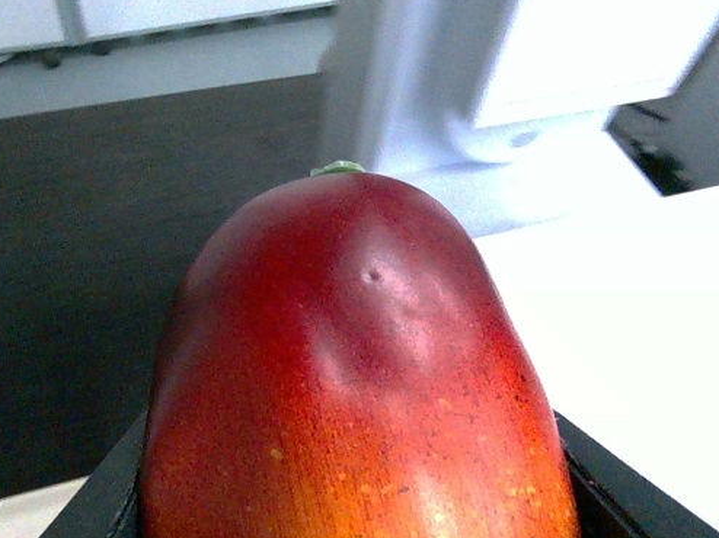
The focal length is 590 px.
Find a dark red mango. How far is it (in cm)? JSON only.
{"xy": [360, 420], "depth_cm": 6.9}
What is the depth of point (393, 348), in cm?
7.3
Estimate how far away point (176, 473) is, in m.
0.071
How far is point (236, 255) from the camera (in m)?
0.087
